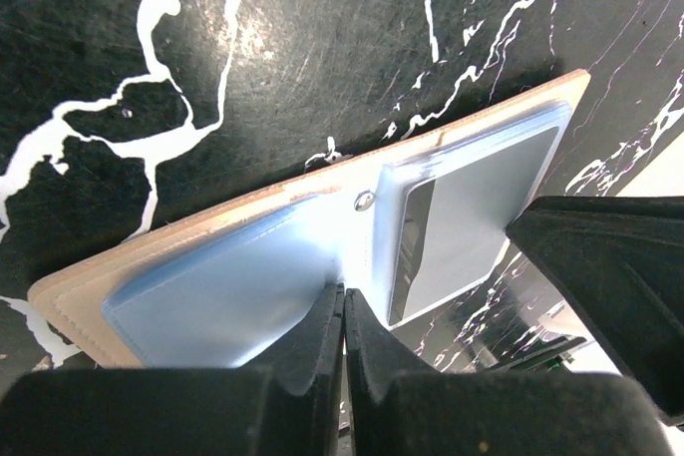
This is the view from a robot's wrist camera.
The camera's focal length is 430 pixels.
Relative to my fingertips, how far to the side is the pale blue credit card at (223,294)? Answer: left by 3.0 cm
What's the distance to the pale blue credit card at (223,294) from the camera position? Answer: 11.0 cm
